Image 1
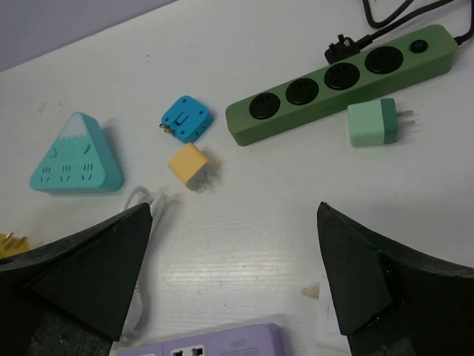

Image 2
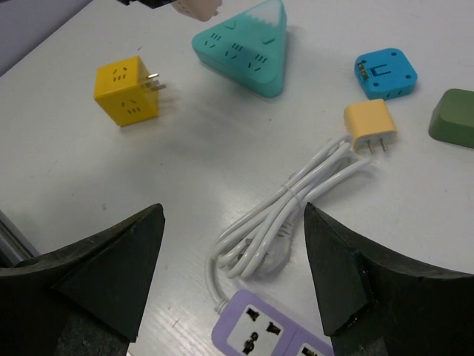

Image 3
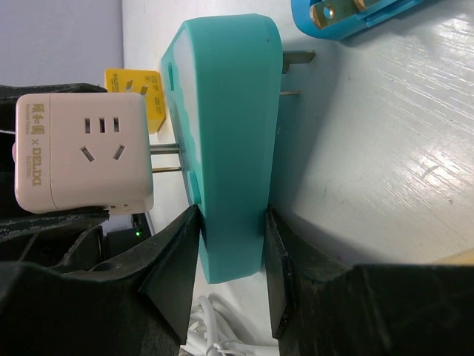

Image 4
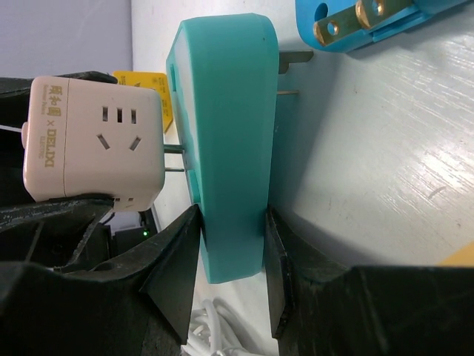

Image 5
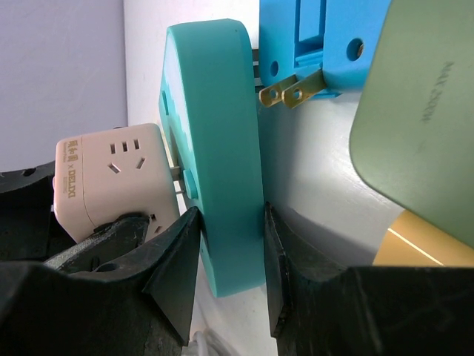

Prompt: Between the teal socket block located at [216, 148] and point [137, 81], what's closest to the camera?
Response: The teal socket block located at [216, 148]

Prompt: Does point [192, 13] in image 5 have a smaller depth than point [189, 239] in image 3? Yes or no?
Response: No

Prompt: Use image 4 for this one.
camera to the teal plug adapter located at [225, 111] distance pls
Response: Approximately 101 mm

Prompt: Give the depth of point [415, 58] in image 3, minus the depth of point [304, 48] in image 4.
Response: -39 mm

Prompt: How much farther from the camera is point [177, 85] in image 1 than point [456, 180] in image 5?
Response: 402 mm

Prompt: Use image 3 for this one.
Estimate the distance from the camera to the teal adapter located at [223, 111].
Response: Approximately 99 mm

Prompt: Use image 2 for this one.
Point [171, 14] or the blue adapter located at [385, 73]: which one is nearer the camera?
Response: The blue adapter located at [385, 73]

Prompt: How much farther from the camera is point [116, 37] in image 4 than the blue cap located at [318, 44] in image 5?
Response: 485 mm

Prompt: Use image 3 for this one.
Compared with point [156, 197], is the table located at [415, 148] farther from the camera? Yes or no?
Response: No

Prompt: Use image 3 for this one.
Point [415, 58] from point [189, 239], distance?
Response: Approximately 95 mm

